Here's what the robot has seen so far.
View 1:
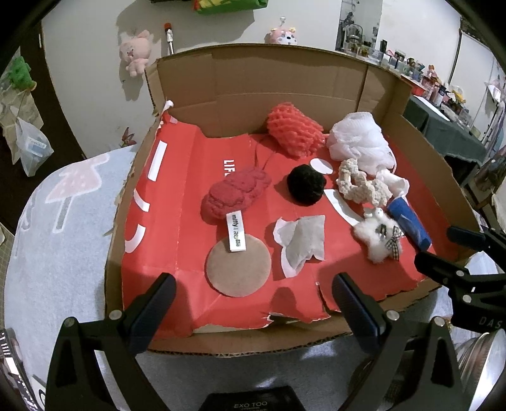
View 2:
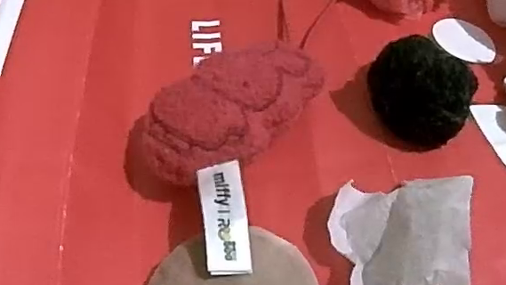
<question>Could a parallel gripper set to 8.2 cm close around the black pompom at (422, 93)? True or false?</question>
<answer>true</answer>
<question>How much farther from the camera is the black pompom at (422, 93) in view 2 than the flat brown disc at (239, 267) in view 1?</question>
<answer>2.8 cm</answer>
